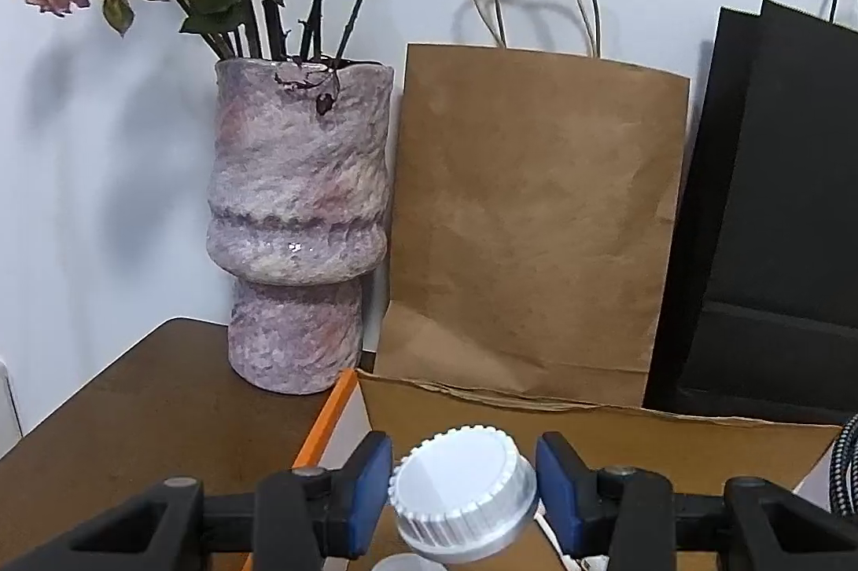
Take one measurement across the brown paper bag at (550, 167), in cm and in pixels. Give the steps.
Physical span ≈ 20.7 cm
Edge pixels: (398, 148), (678, 183)
Span in pixels = √((678 - 398)² + (183 - 148)²) = 282 px
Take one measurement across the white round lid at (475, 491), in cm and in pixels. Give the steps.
Physical span ≈ 3.4 cm
Edge pixels: (396, 516), (534, 473)
Span in pixels = √((534 - 396)² + (516 - 473)²) = 145 px
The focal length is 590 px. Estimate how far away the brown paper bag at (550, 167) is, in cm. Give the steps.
Distance from the camera = focal length × physical span / span in pixels = 590 × 20.7 / 282 = 43.3 cm
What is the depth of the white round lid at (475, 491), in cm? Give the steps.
Distance from the camera = focal length × physical span / span in pixels = 590 × 3.4 / 145 = 13.8 cm
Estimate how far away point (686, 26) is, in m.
0.402
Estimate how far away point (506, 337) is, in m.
0.434
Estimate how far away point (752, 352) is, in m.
0.370
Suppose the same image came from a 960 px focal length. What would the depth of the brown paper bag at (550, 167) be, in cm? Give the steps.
Distance from the camera = focal length × physical span / span in pixels = 960 × 20.7 / 282 = 70.5 cm
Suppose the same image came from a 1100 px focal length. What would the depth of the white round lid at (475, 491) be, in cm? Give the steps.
Distance from the camera = focal length × physical span / span in pixels = 1100 × 3.4 / 145 = 25.8 cm
